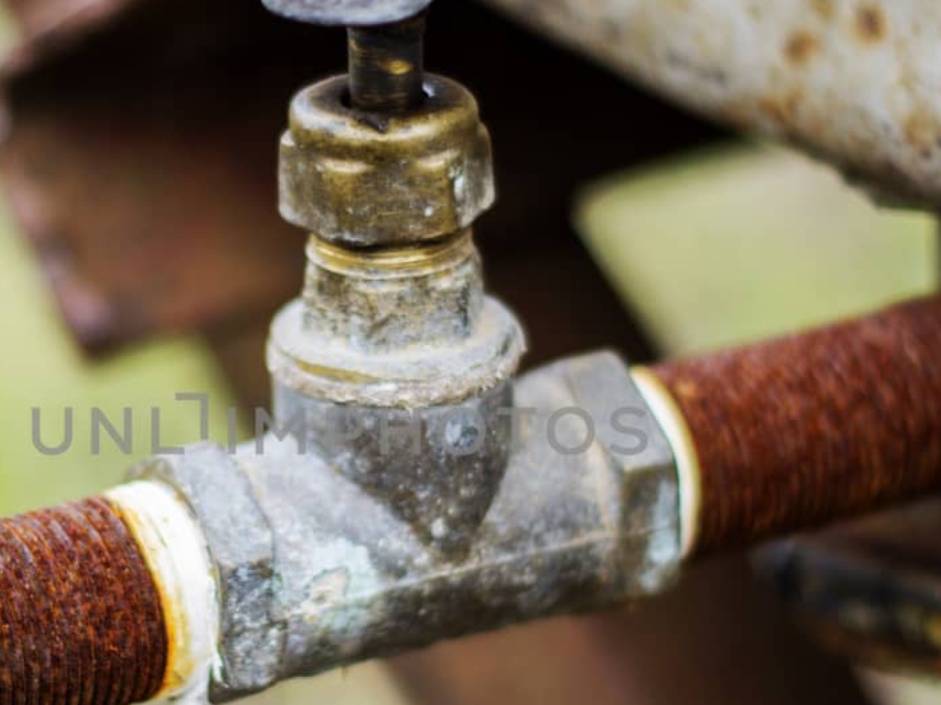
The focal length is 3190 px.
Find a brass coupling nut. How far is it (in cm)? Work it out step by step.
Position in the image: (384, 166)
Edge pixels: (277, 169), (490, 163)
Apparent size = sqrt((490 - 277)^2 + (169 - 163)^2) = 213 px
True size ≈ 2.7 cm
Depth = focal length * true size / apparent size = 3190 * 2.7 / 213 = 40.4 cm
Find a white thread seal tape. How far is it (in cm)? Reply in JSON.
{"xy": [185, 637], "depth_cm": 41.0}
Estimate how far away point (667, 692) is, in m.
0.571
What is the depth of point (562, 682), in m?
0.568
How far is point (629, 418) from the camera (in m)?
0.435
